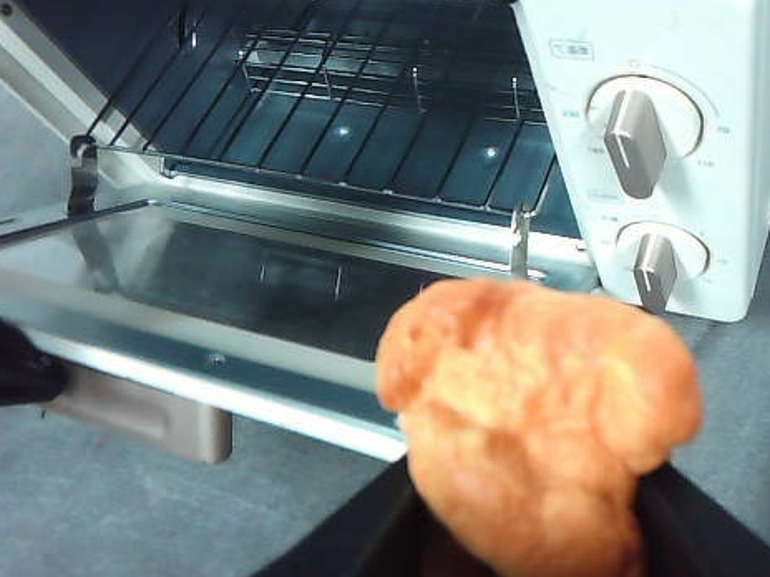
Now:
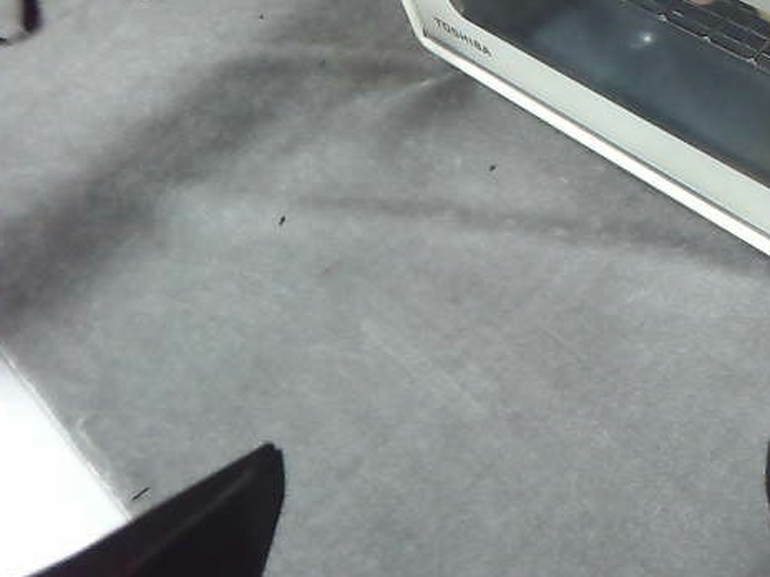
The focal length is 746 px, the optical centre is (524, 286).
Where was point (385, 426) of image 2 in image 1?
[189, 571]
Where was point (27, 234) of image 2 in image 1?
out of view
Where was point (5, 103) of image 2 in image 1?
out of view
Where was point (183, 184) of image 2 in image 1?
out of view
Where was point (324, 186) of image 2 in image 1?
hidden
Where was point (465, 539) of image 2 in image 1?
out of view
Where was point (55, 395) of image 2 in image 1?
out of view
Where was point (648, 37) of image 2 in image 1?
[343, 132]
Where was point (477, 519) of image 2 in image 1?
out of view
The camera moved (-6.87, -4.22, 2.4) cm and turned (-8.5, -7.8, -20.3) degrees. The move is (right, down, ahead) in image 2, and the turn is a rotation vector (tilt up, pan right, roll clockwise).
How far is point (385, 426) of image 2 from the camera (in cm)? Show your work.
Same point in image 1: (189, 571)
Lens distortion: small
With the camera's turn undone = (189, 571) rotated by (8.5, 7.8, 20.3) degrees = (260, 337)
Parallax in x = 260 - 385 = -125 px
Pixels from centre = 260 - 524 = -264 px
Depth = (focal length * move right - pixels from centre * move ahead) / parallax = (746 * (-6.87) - (-264) * 2.4) / (-125) = (-5125.02 - (-633.6)) / (-125) = -4491.42 / (-125) = 35.9 cm
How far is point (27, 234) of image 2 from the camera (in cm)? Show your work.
Same point in image 1: out of view, so can't triangulate
Depth ~ 46.0 cm
